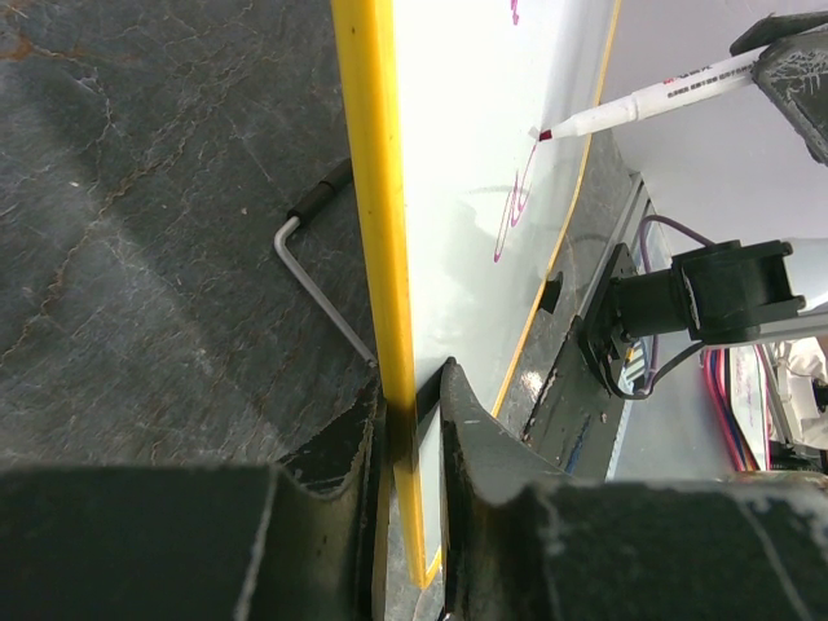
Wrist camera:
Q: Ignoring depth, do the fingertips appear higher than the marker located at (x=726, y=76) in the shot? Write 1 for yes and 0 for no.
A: 0
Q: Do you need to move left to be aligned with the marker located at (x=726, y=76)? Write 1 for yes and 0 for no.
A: 0
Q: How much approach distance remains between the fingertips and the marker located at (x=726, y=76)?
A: 82 mm
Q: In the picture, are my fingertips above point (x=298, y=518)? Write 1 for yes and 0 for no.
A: 1
